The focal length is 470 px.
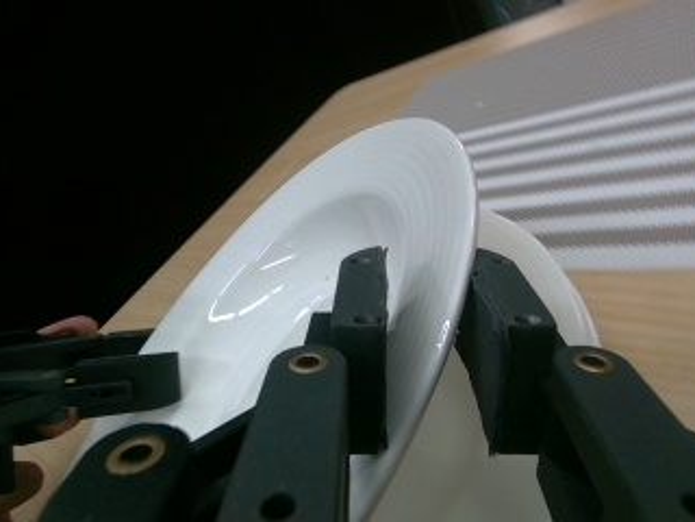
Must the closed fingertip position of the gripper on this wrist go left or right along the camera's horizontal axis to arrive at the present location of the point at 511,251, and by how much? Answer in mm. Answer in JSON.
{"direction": "right", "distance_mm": 40}

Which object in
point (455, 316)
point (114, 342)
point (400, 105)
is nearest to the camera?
point (455, 316)

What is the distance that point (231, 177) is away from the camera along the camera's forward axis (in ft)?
4.108

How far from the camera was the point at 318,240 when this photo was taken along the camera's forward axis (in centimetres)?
20.2

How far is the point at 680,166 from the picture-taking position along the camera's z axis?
0.206 m

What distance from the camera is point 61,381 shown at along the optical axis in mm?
200

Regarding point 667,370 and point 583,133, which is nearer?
point 667,370

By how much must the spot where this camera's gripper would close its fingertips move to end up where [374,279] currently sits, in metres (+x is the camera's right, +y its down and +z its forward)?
(-0.013, -0.003, -0.021)

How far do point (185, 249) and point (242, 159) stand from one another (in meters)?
0.802

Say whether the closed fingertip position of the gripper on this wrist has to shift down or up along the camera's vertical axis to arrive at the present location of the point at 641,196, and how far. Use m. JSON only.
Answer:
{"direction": "up", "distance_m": 0.036}

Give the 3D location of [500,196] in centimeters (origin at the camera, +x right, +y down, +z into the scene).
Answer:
(8.9, -3.7, 26.8)

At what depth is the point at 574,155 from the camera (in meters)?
0.257

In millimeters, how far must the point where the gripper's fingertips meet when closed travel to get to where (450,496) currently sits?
82

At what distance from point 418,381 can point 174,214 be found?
45.69 inches

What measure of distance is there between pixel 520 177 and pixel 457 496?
0.187m

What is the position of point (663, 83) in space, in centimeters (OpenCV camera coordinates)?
(18.4, -10.3, 25.9)

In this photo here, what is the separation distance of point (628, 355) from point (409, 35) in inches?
58.14

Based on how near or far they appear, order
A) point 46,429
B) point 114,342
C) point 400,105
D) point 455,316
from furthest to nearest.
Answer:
point 400,105 > point 114,342 > point 46,429 > point 455,316

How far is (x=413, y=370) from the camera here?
84 mm

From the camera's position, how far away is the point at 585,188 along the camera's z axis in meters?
0.231

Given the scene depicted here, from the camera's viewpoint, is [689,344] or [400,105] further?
[400,105]

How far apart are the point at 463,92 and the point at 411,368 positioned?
1.263 feet

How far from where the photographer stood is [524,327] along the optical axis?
0.229 feet

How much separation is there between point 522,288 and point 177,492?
61mm

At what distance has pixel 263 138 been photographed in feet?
4.344

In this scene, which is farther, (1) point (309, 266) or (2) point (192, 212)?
(2) point (192, 212)

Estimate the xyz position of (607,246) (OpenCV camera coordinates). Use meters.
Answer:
(0.113, -0.006, 0.196)
